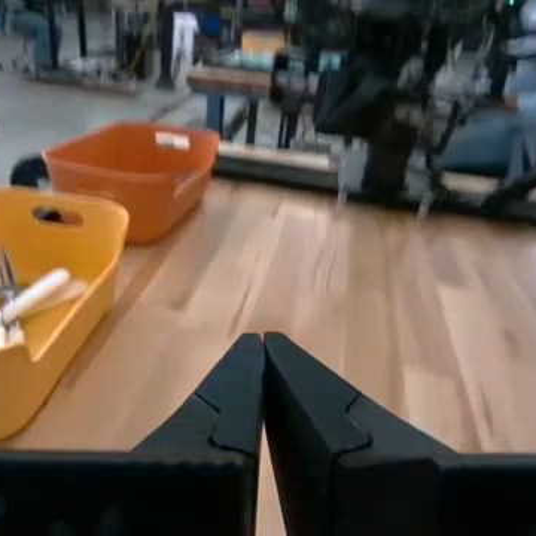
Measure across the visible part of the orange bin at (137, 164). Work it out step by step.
Actual size ≈ 18.2 cm
Edge pixels: (47, 172), (204, 190)
Size in the image = sqrt((204 - 47)^2 + (190 - 172)^2) = 158 px
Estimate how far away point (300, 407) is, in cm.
7.2
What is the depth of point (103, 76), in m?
5.116
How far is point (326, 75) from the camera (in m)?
0.442
